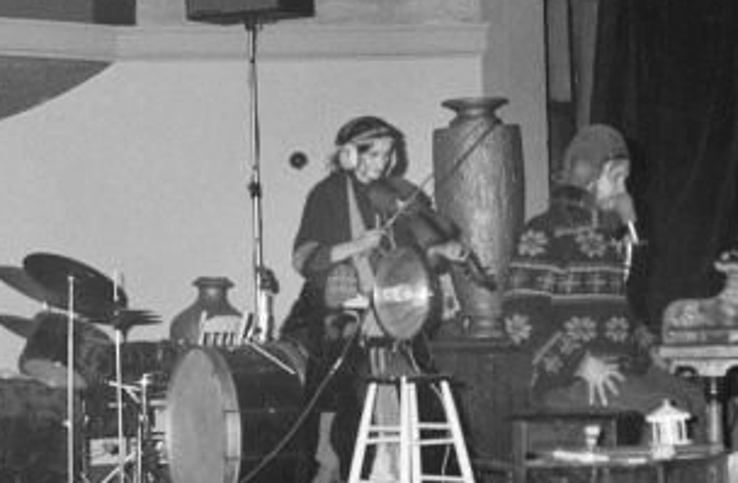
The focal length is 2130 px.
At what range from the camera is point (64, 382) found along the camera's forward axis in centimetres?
913

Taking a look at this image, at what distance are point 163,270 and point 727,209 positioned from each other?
3.97 meters

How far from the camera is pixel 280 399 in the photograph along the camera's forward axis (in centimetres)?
830

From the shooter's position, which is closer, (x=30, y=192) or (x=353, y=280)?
(x=353, y=280)

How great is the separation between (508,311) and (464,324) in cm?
131

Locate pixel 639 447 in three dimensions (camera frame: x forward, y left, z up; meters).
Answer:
(5.78, -0.72, -0.55)

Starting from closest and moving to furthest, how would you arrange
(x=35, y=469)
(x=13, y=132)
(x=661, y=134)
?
1. (x=35, y=469)
2. (x=13, y=132)
3. (x=661, y=134)

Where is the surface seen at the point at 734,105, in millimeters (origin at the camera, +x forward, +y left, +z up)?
(13061, -2213, 827)

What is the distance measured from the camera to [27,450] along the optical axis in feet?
29.7

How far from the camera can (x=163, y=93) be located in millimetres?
10835

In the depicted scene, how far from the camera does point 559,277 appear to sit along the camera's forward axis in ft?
23.2

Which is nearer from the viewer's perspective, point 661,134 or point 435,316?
point 435,316

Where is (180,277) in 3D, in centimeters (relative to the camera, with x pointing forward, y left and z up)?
(1088, 96, -19)

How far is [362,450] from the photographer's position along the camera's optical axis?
7.34m

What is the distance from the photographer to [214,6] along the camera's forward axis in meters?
9.81

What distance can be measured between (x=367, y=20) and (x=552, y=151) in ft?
14.0

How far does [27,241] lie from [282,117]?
145cm

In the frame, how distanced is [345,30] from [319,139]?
0.58 m

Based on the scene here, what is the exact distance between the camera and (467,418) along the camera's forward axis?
814cm

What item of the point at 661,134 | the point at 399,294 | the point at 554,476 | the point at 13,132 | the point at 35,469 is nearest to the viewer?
the point at 554,476

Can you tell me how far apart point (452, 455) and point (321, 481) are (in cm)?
51

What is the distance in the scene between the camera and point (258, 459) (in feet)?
27.2

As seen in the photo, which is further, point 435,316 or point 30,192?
point 30,192
